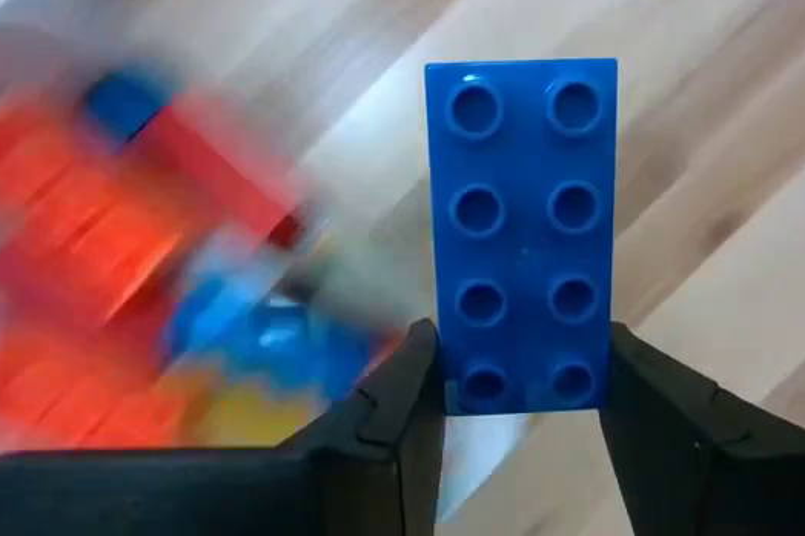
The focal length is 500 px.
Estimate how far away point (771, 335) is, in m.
0.270
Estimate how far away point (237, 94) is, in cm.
21.0
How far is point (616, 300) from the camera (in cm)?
25.3
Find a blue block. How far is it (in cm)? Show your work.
Pixel: (520, 114)
Opposite edges: (520, 62), (531, 411)
Apparent span = √((531 − 520)² + (411 − 62)²) = 349 px
True span ≈ 6.2 cm
Distance = focal length × true span ÷ apparent span = 500 × 6.2 ÷ 349 = 8.9 cm
